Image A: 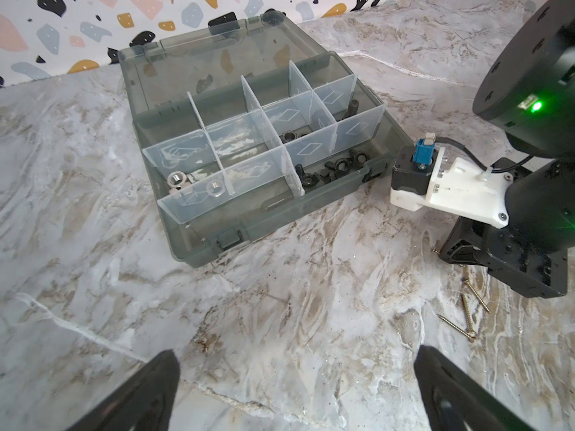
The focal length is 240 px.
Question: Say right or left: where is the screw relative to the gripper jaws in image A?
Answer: right

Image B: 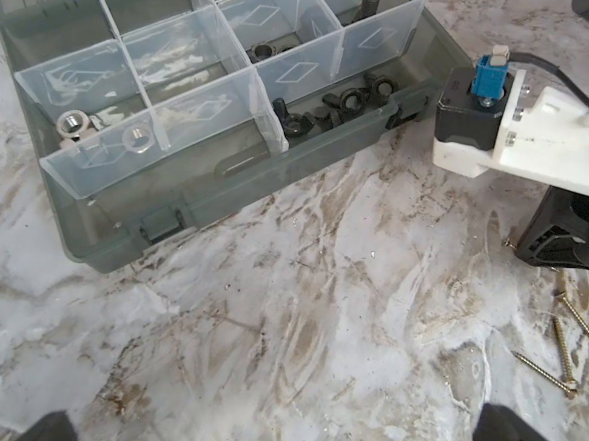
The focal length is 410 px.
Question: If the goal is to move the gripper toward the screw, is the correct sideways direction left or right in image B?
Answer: right

